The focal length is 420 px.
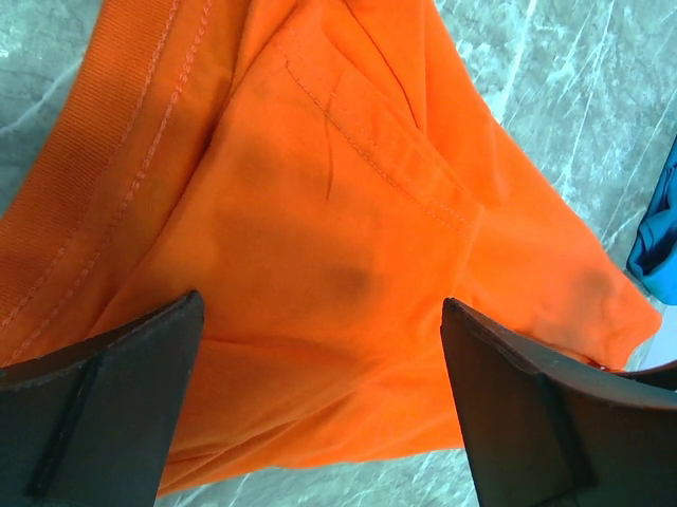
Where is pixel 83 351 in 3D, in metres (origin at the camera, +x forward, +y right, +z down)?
(0.092, -0.057, 0.021)

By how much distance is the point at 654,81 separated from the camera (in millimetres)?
373

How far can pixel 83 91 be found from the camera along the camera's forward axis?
0.115 m

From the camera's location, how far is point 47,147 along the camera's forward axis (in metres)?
0.114

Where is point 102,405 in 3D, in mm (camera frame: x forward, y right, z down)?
(87, -50, 32)

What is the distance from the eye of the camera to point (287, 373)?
17.1 centimetres

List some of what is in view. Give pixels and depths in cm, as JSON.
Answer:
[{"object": "orange cloth", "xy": [348, 158], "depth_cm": 16.9}]

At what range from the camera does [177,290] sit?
13.8 cm

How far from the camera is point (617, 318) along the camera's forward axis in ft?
1.452

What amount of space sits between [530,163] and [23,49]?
0.842ft

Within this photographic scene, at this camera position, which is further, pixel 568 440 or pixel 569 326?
pixel 569 326

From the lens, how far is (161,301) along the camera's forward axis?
135 millimetres

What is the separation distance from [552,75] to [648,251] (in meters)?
0.312

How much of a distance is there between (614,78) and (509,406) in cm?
34.0

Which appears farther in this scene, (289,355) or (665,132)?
(665,132)

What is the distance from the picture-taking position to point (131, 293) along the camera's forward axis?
5.09 inches

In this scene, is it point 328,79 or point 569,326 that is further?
point 569,326

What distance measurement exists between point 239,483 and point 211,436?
0.058 meters
